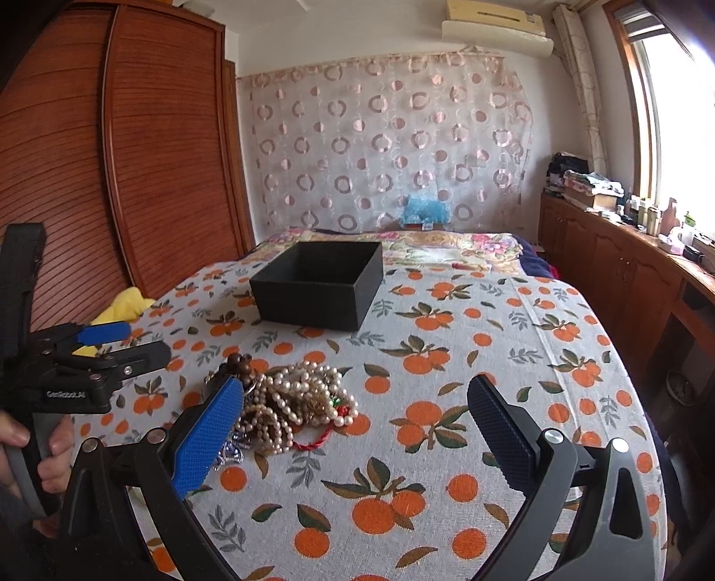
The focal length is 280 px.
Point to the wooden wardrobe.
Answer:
(111, 156)

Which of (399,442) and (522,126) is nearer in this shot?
(399,442)

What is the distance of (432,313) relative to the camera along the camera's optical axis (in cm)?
30.9

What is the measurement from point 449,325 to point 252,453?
228mm

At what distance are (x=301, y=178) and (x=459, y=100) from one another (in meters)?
1.408

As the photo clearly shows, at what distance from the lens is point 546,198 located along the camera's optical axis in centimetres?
162.5

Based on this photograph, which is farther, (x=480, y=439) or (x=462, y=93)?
(x=462, y=93)

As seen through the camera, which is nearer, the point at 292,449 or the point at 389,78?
the point at 292,449

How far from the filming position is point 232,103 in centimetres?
169.1

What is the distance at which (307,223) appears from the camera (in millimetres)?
2249

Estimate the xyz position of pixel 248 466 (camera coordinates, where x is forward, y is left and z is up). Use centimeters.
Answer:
(16.2, 7.7, -11.9)

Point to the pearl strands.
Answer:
(299, 397)

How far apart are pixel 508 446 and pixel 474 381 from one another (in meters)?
0.034

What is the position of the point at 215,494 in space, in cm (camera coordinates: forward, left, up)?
(14.0, 9.9, -13.5)

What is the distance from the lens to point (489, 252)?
4.004 ft

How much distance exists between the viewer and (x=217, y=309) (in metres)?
0.362

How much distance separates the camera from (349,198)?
2.084 metres

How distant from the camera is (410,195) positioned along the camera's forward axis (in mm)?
2006

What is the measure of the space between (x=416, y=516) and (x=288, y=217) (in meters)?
2.375
